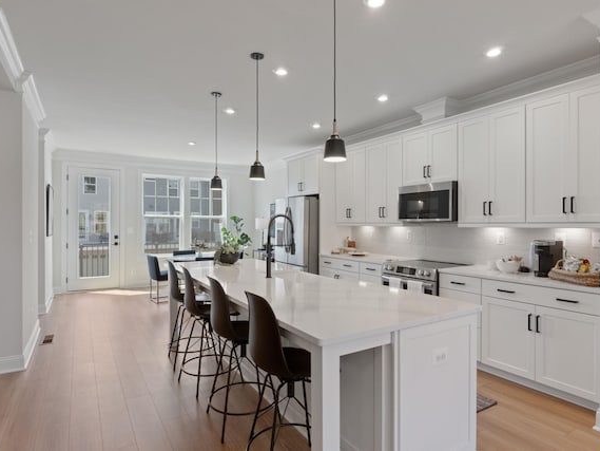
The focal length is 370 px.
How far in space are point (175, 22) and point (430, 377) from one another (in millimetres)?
2715

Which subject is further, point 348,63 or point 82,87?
point 82,87

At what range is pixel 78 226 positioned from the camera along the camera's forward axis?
23.4 ft

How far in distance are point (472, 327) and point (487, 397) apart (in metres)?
1.25

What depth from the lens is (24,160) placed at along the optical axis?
355cm

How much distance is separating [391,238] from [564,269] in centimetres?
239

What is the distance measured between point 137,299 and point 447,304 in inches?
229

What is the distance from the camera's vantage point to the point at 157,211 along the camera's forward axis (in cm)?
790

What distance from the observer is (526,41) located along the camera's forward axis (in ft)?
9.02

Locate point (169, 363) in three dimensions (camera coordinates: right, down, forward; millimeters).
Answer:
(-1258, 1331, 3566)

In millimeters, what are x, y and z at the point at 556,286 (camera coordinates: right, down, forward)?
(1931, 461, 2741)

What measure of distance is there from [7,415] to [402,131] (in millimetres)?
4512

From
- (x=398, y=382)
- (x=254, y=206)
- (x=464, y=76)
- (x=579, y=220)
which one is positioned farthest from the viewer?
(x=254, y=206)

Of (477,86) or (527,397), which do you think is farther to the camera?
(477,86)

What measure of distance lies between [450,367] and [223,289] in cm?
139

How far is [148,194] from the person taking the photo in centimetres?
780

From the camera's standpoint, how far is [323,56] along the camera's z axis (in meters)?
3.00

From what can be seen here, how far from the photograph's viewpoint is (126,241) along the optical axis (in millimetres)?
7531

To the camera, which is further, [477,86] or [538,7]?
[477,86]

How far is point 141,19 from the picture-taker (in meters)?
2.50

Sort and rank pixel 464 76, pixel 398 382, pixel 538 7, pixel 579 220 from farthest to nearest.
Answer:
pixel 464 76, pixel 579 220, pixel 538 7, pixel 398 382

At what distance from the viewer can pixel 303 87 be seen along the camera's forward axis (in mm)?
3672

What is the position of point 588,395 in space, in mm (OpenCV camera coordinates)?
(2056, 1208, 2584)
